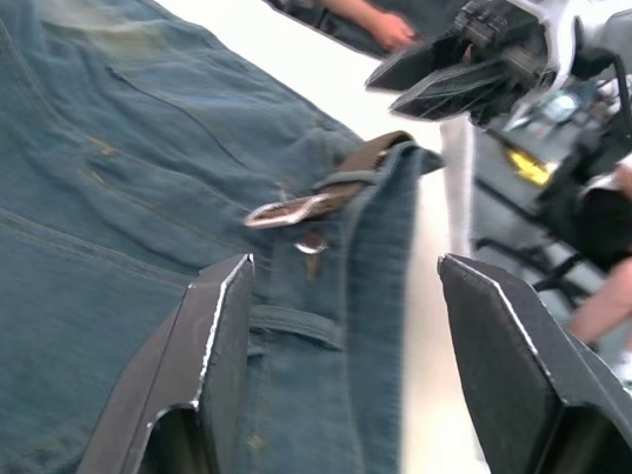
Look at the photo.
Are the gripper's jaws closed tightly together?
No, they're open.
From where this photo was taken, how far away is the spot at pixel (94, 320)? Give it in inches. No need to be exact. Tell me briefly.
About 8 inches from the camera.
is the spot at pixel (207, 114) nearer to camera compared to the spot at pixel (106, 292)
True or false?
False
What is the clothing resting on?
It is lying on a white tabletop.
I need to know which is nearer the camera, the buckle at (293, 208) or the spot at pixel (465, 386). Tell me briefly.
The spot at pixel (465, 386) is nearer.
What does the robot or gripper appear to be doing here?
It seems to be handling a pair of jeans with a belt.
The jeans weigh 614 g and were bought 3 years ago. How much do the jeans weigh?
614 g
